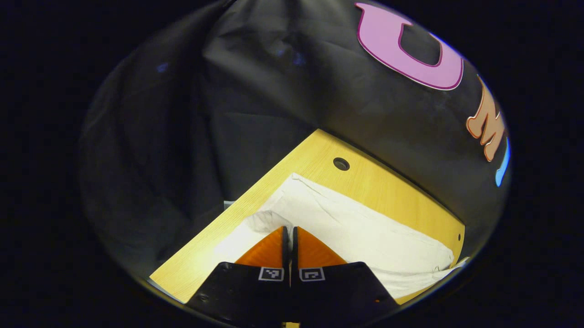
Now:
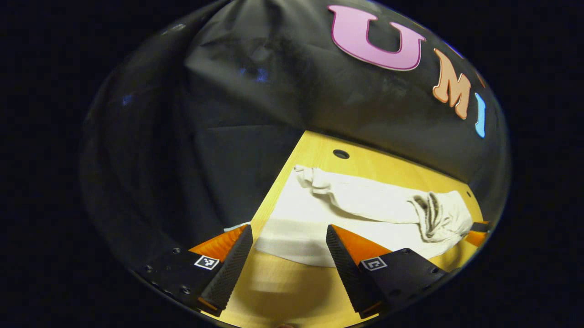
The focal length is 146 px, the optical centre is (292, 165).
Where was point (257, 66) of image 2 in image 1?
[273, 60]
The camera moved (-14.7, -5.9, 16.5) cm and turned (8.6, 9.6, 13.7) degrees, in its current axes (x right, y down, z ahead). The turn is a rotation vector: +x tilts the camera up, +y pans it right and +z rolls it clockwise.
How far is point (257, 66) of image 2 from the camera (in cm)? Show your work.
Match in image 1: (273, 60)
Lens distortion: too large to triangulate
Depth ≈ 33.2 cm
